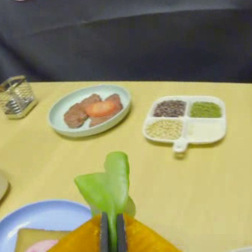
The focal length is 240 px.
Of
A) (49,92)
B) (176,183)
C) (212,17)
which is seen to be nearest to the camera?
(176,183)

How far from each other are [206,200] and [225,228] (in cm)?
6.2

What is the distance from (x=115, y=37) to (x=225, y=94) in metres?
0.402

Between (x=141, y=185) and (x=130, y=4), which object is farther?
(x=130, y=4)

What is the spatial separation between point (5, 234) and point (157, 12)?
71.5 centimetres

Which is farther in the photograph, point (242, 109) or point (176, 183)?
point (242, 109)

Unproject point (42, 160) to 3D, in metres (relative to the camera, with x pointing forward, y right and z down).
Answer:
(0.469, -0.168, 0.081)

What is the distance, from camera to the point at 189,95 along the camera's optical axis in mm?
559

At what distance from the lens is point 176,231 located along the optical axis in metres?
0.291

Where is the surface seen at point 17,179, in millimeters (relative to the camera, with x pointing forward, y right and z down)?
(427, -208, 120)

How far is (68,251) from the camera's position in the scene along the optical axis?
0.096m

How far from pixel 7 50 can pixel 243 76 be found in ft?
2.935

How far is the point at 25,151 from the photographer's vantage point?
0.504 metres

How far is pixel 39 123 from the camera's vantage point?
0.597m

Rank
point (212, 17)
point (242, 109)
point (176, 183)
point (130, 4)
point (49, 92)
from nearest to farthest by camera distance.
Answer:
1. point (176, 183)
2. point (242, 109)
3. point (212, 17)
4. point (130, 4)
5. point (49, 92)

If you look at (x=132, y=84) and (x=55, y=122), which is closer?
(x=55, y=122)

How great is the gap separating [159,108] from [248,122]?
7.62 inches

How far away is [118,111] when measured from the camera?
1.773ft

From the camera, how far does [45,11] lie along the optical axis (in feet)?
2.403

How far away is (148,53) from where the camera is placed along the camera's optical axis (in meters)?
0.723

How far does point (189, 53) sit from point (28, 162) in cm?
55.7

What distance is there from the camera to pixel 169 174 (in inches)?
15.18

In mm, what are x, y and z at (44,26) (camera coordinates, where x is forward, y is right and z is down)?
(769, -295, -405)
